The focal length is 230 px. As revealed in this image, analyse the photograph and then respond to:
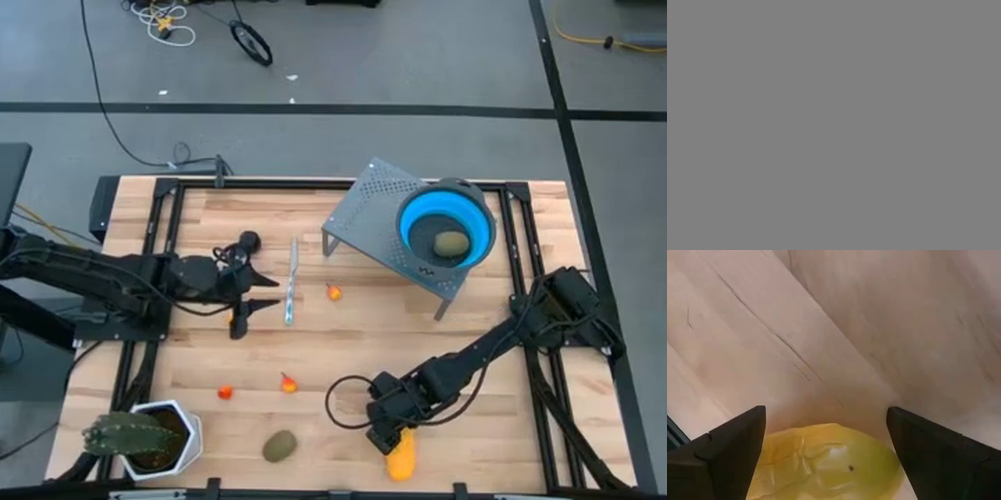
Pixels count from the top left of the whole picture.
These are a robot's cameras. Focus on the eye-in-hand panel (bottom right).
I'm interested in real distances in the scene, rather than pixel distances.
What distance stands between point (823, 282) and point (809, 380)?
0.05 metres

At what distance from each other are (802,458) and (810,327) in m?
0.06

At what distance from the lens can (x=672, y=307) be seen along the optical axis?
12.1cm

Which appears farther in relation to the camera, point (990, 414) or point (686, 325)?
point (686, 325)

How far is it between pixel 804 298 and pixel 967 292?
0.206 feet

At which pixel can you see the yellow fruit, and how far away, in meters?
(826, 459), 0.102 meters

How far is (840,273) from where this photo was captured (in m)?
0.09

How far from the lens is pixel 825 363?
11.1 centimetres

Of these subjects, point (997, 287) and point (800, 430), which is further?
point (800, 430)

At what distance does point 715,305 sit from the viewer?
0.11 meters

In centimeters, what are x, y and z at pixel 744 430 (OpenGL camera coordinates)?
(-3.2, -2.0, -7.7)

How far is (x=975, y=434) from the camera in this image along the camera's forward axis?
0.352 feet

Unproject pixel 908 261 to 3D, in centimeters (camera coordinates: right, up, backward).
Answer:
(2.7, 4.2, -8.7)

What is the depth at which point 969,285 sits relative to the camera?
0.09 meters

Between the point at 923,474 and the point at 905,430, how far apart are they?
17 mm

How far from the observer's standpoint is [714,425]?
5.92 inches

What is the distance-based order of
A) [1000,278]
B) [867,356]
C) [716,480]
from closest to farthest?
[716,480] < [1000,278] < [867,356]

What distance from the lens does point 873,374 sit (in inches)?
4.23
